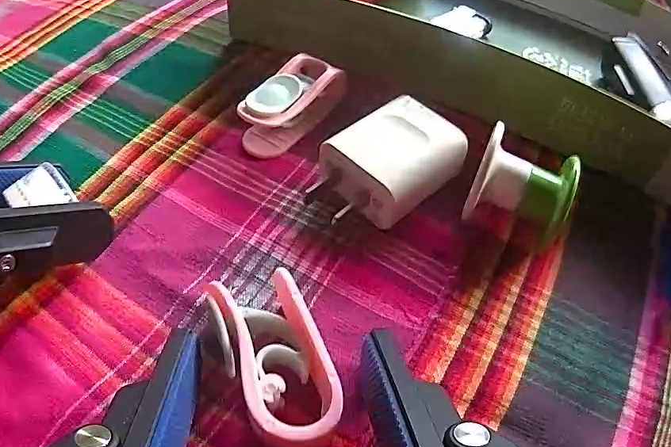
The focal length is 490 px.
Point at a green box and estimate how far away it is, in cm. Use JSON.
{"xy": [550, 12], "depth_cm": 24.8}
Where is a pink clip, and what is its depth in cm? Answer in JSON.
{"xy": [263, 387], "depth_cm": 11.3}
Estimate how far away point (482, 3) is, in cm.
25.3
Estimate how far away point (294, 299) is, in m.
0.127
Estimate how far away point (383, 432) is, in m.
0.091
